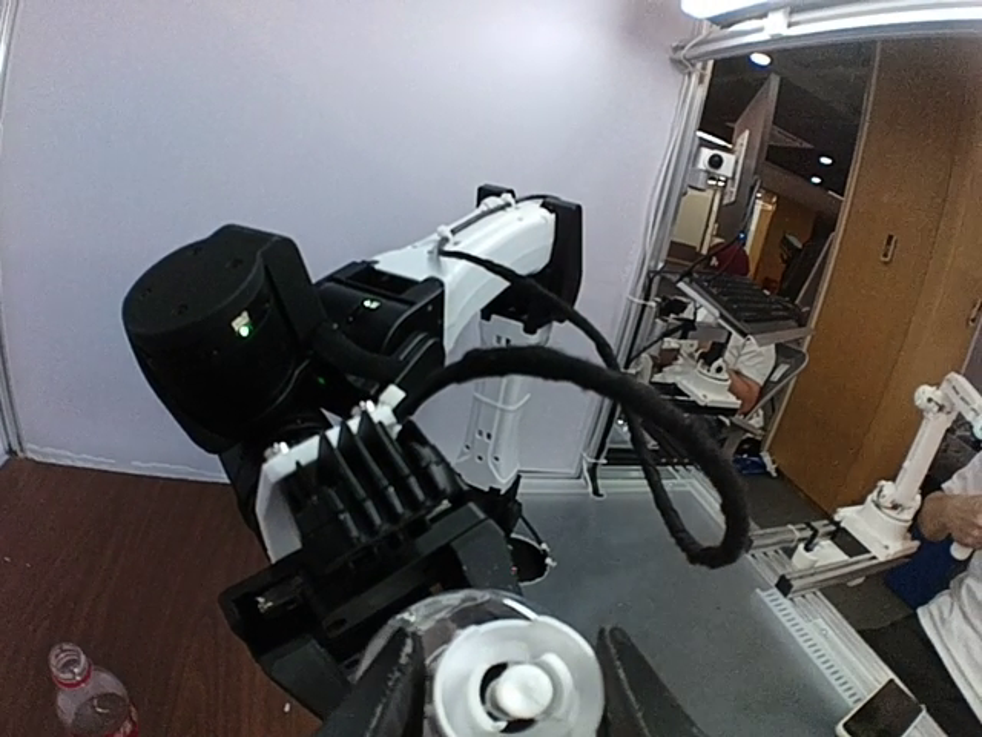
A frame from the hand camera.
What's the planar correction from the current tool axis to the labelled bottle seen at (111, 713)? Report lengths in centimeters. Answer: Move 28.2 cm left and 22.6 cm down.
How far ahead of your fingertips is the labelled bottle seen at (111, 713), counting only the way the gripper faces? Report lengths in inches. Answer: About 2.3 in along the axis.
